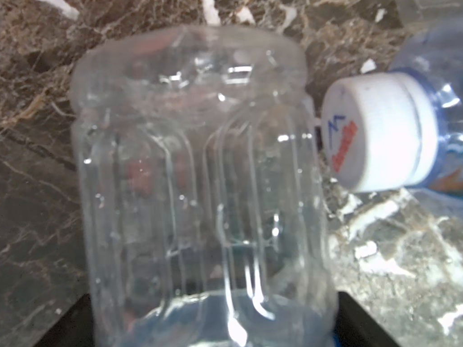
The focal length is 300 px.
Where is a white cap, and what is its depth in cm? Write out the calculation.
Pixel: (382, 130)
Edge pixels: (373, 74), (387, 189)
Size in pixels = sqrt((387 - 373)^2 + (189 - 74)^2) = 116 px
Physical size ≈ 2.9 cm
Depth = focal length * physical size / size in pixels = 300 * 2.9 / 116 = 7.5 cm
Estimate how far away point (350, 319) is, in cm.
8.2
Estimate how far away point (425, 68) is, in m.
0.082
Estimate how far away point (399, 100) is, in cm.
7.7
